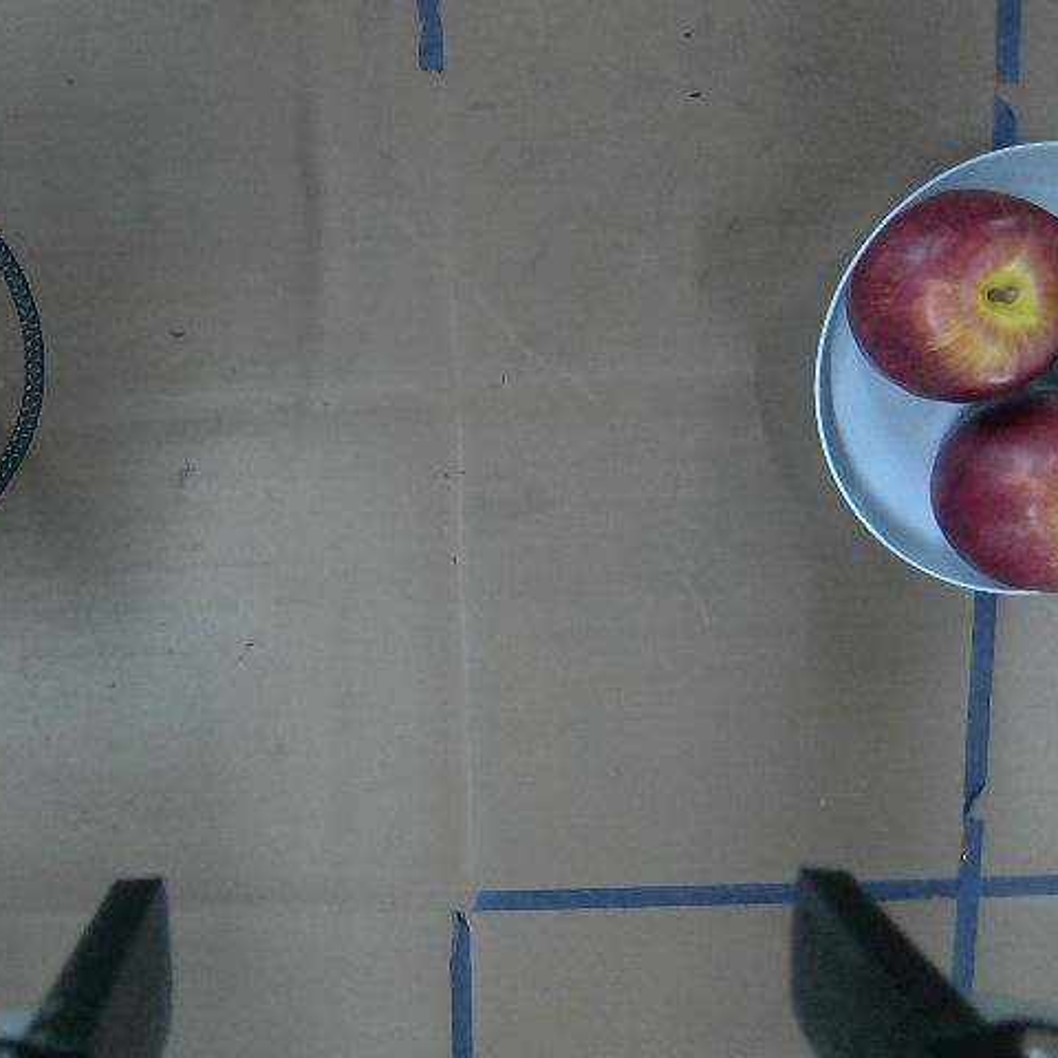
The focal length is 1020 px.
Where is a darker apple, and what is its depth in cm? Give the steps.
Pixel: (964, 298)
Edge pixels: (940, 398), (991, 193)
Size in the image = sqrt((991 - 940)^2 + (398 - 193)^2) = 211 px
Real size: about 7.4 cm
Depth = focal length * real size / size in the image = 1020 * 7.4 / 211 = 35.8 cm
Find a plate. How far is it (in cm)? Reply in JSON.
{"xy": [882, 435], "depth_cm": 42.9}
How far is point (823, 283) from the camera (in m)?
0.43
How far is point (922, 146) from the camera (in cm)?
42.1
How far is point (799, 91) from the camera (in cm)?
41.9
